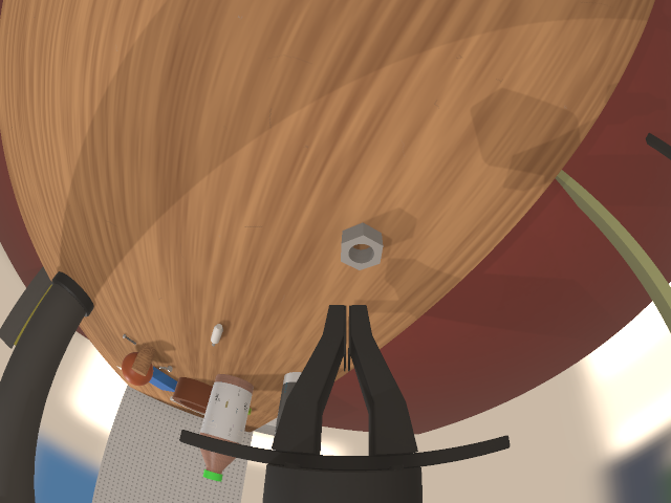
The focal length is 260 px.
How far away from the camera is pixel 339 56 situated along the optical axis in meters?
0.101

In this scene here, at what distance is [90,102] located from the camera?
10.5 cm

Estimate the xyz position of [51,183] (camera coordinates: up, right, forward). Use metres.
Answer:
(0.069, -0.289, 0.147)

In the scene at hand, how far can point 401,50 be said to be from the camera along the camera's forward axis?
0.317 ft

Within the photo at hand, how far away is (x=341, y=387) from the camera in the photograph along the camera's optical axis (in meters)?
2.605

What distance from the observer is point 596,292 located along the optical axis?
1.439 metres

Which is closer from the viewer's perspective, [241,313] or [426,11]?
[426,11]

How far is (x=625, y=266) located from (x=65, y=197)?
2.915 metres

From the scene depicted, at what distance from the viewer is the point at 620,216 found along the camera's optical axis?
0.965 m

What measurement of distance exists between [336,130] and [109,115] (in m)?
0.158

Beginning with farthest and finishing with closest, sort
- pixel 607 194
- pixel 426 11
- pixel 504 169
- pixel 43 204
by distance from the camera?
pixel 607 194
pixel 43 204
pixel 504 169
pixel 426 11

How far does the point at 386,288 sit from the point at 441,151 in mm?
115

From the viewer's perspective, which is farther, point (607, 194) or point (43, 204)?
point (607, 194)

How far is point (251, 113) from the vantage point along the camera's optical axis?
12.2 cm

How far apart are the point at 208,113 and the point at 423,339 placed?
2014 millimetres

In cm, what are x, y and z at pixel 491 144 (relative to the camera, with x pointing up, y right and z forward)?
(6.1, 8.8, 12.2)

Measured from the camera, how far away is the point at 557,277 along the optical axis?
1.345 metres
